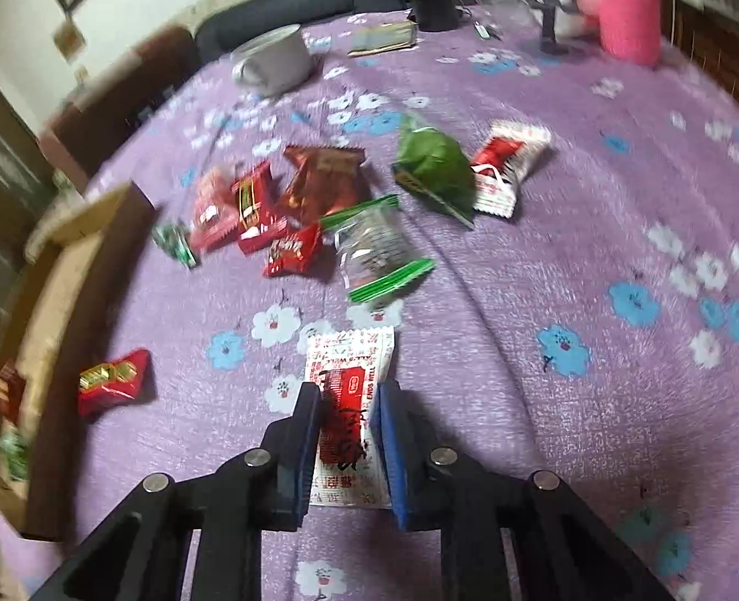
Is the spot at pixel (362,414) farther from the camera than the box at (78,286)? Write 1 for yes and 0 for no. 0
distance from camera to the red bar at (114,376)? 154 mm
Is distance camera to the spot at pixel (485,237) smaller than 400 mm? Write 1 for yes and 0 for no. 1
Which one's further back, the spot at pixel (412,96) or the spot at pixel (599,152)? the spot at pixel (412,96)
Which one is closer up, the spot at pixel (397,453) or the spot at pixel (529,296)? the spot at pixel (397,453)
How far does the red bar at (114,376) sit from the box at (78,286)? 81 mm
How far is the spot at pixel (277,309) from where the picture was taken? 164 mm
